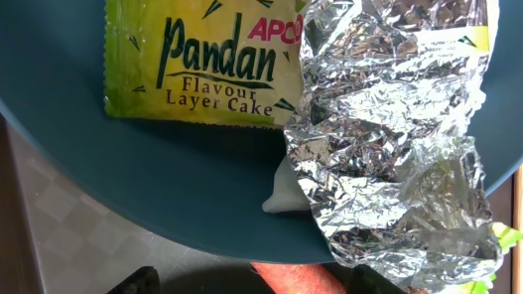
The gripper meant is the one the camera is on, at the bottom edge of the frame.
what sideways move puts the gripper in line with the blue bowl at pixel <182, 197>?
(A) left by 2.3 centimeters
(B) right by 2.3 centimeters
A
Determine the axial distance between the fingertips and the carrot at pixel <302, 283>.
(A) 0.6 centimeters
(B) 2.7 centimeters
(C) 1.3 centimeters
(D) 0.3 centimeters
B
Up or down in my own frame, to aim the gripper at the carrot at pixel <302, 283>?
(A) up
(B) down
B
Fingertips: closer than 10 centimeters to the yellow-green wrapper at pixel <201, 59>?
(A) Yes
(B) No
A
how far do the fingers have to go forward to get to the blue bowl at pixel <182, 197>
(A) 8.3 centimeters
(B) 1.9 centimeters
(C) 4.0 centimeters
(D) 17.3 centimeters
B
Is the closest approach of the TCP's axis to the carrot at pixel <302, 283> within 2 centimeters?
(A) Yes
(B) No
B
